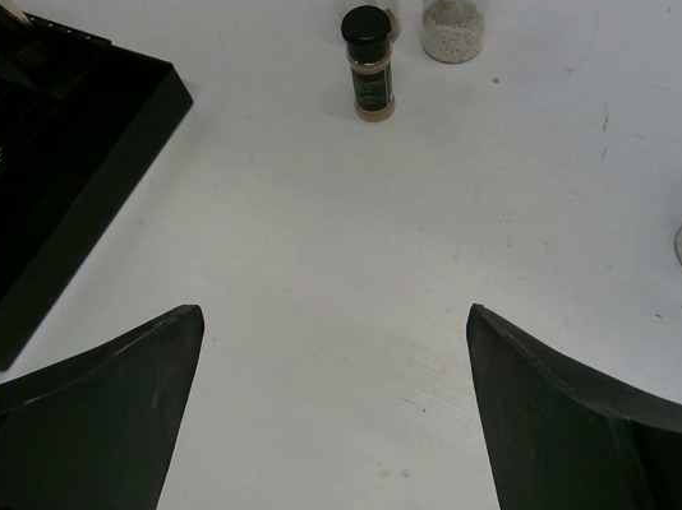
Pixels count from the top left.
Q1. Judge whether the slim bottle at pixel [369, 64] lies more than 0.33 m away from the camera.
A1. yes

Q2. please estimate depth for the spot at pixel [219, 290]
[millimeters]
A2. about 448 mm

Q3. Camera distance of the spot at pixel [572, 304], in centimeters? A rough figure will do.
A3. about 40 cm

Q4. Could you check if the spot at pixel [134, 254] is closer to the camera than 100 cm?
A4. yes

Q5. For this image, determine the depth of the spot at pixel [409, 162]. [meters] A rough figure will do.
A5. about 0.47 m

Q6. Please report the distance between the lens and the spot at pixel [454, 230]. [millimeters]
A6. about 441 mm

